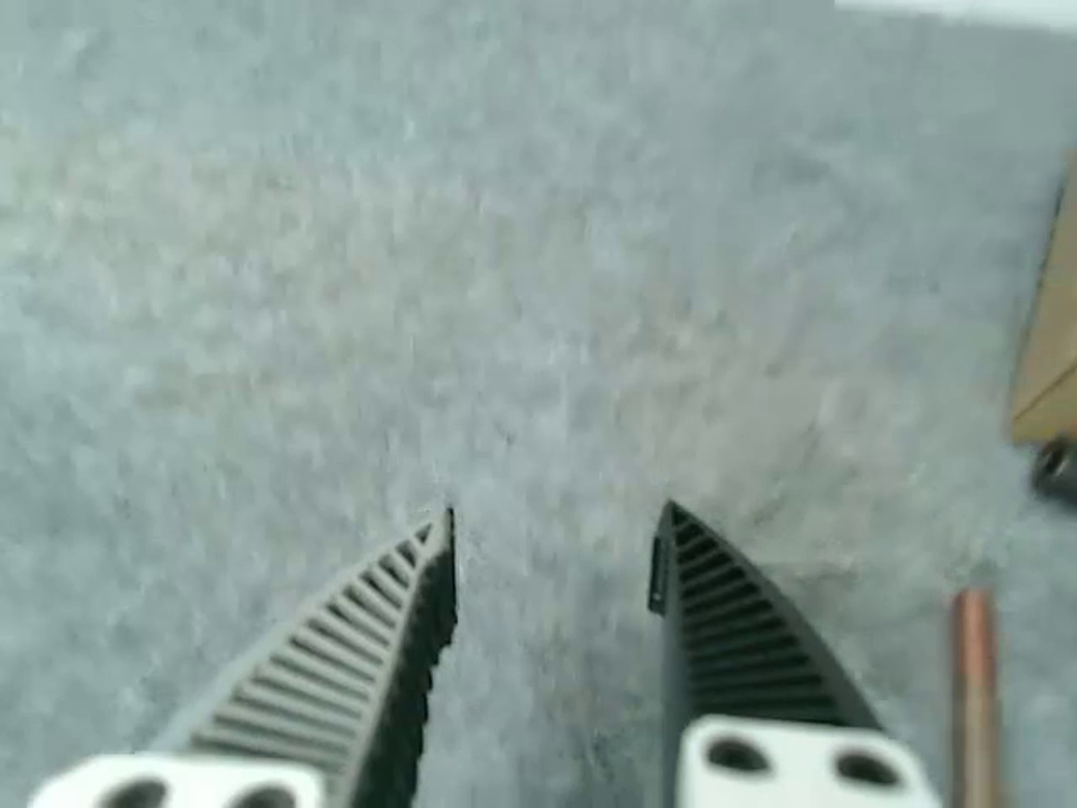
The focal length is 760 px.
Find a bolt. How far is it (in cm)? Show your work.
Location: (971, 675)
Edges: (953, 697), (998, 697)
Span in pixels = 998 - 953 = 45 px
Physical span ≈ 1.1 cm
Depth = focal length · physical span / span in pixels = 760 · 1.1 / 45 = 18.6 cm
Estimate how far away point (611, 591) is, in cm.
19.3
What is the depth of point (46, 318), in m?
0.231
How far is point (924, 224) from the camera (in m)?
0.271
